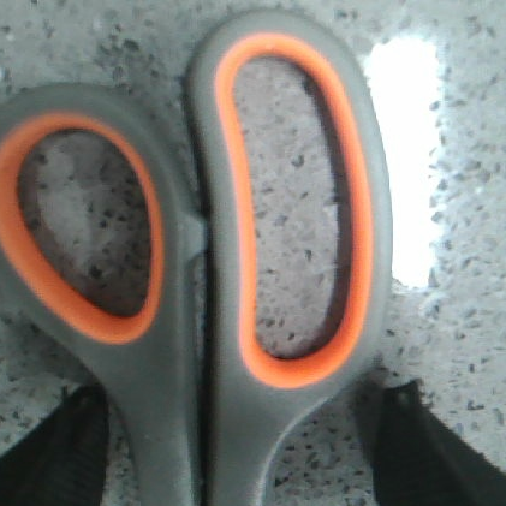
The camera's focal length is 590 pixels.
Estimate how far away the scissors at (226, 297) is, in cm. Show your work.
Real size ≈ 6.5 cm
Edges: (73, 353), (389, 239)
Size in pixels = √((389 − 73)² + (353 − 239)²) = 336 px
Distance = focal length × real size ÷ size in pixels = 590 × 6.5 ÷ 336 = 11.4 cm
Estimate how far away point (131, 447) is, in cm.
12.0
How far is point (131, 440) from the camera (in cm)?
11.9
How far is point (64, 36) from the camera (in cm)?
11.4
